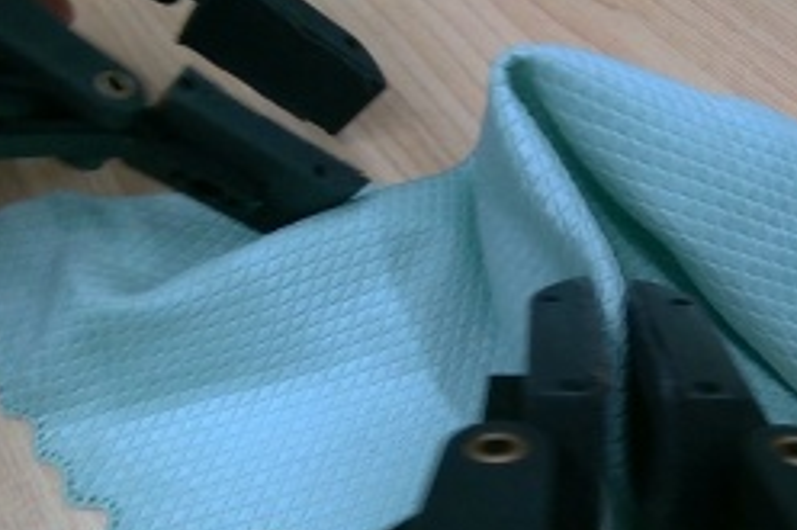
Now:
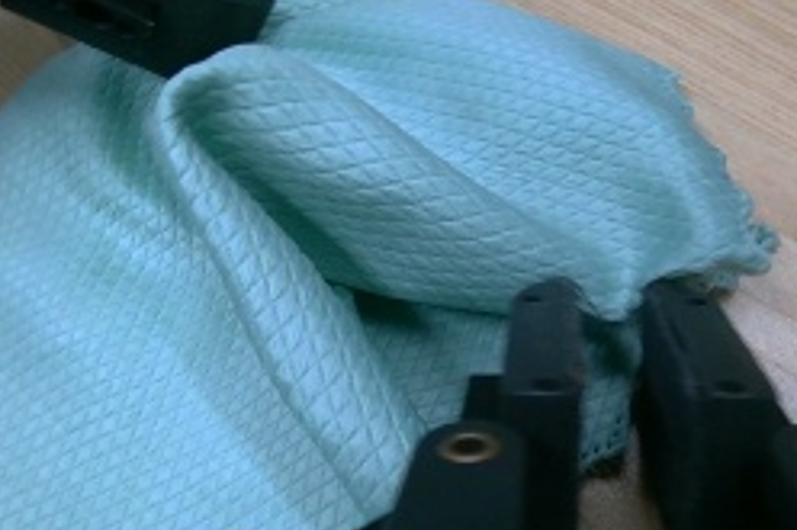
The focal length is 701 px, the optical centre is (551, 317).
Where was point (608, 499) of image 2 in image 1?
hidden
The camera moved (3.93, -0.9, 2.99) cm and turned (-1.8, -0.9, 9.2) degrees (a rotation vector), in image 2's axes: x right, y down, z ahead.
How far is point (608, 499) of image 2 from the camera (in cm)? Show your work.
In image 1: hidden, so can't triangulate
Estimated depth: about 10.1 cm
